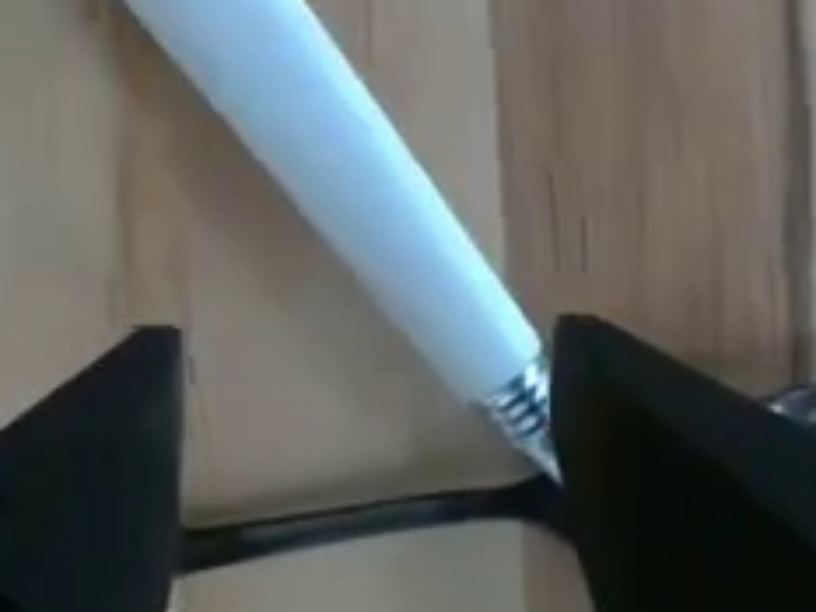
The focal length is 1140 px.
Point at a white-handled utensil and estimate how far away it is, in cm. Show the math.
Pixel: (306, 173)
Edge pixels: (284, 187), (381, 107)
Span in the image = √((381 - 284)² + (187 - 107)²) = 126 px
Physical span ≈ 1.6 cm
Depth = focal length × physical span / span in the image = 1140 × 1.6 / 126 = 14.5 cm
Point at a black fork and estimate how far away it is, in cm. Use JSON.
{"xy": [327, 533], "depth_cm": 16.2}
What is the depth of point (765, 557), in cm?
6.8
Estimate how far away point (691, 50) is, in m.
0.150
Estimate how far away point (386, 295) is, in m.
0.150
